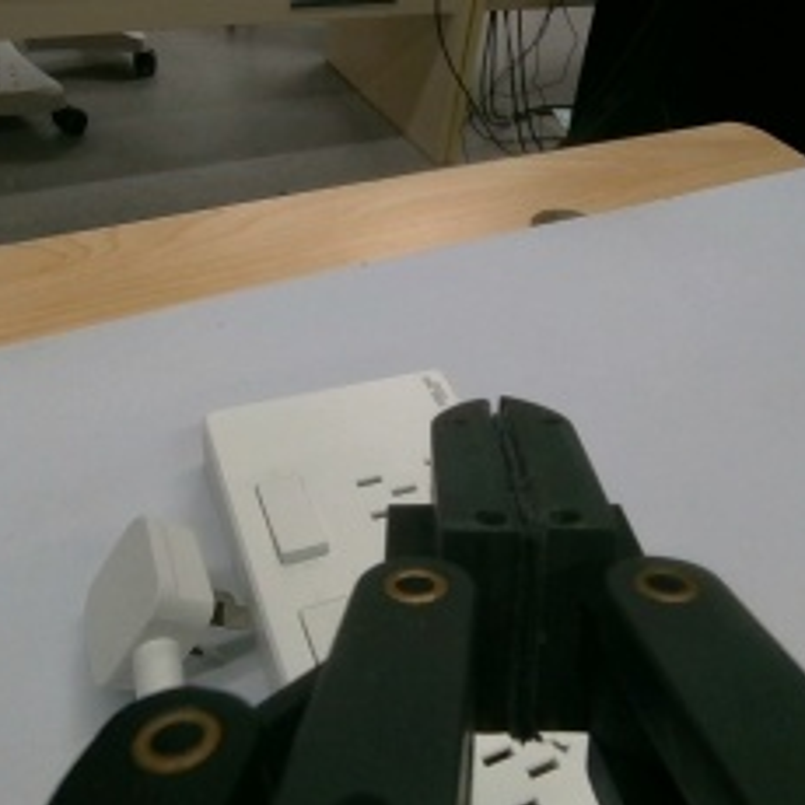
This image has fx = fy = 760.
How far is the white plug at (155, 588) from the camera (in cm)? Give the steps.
True size: about 4.1 cm
Opposite edges: (129, 688), (173, 526)
Size in the image = sqrt((173 - 129)^2 + (688 - 526)^2) = 168 px
Distance = focal length * true size / size in the image = 760 * 4.1 / 168 = 18.5 cm
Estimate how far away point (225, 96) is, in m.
1.817
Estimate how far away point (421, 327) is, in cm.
32.6
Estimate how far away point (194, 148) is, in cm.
162.6
